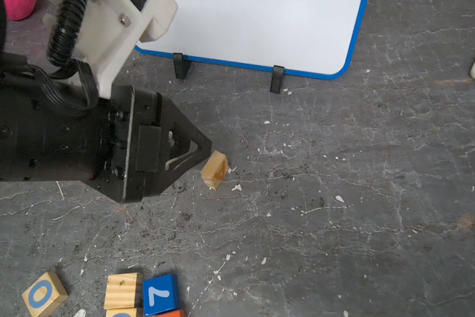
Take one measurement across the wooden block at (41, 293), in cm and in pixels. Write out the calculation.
Real span: about 3.3 cm
Edges: (33, 284), (55, 308)
Span in pixels = sqrt((55 - 33)^2 + (308 - 284)^2) = 33 px
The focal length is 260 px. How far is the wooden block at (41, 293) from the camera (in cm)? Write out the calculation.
Depth = focal length * real span / span in pixels = 260 * 3.3 / 33 = 26.0 cm
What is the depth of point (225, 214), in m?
0.29
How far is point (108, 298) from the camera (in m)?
0.25
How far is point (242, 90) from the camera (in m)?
0.35
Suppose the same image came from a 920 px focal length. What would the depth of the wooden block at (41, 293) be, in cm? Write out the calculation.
Depth = focal length * real span / span in pixels = 920 * 3.3 / 33 = 92.0 cm
